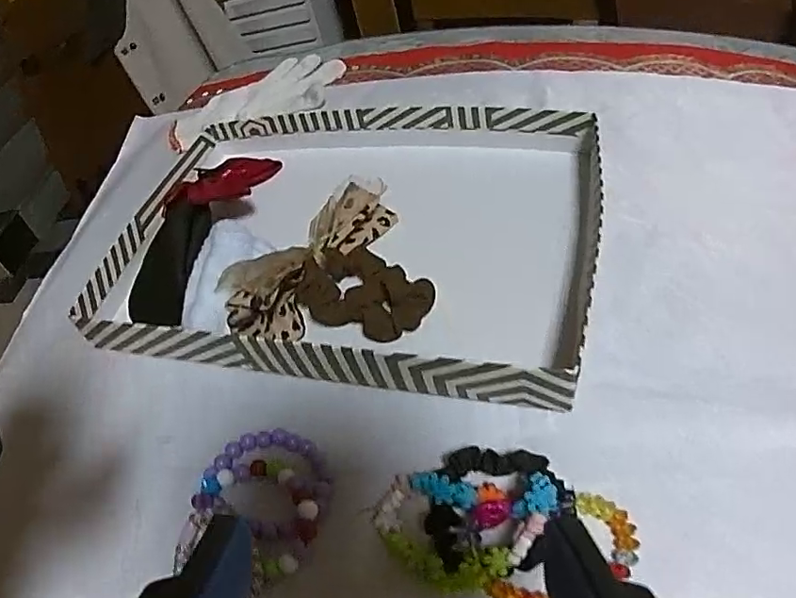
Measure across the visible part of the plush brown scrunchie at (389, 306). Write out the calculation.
True size ≈ 7.6 cm
Edge pixels: (301, 272), (428, 312)
Size in the image = sqrt((428 - 301)^2 + (312 - 272)^2) = 133 px
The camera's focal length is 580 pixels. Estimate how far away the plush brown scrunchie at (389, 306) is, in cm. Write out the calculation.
Distance = focal length * true size / size in the image = 580 * 7.6 / 133 = 33.1 cm
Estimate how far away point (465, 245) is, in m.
0.355
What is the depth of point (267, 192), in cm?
43.3
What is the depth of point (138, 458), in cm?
31.5
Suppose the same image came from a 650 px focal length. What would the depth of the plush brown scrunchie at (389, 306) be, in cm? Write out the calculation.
Distance = focal length * true size / size in the image = 650 * 7.6 / 133 = 37.1 cm
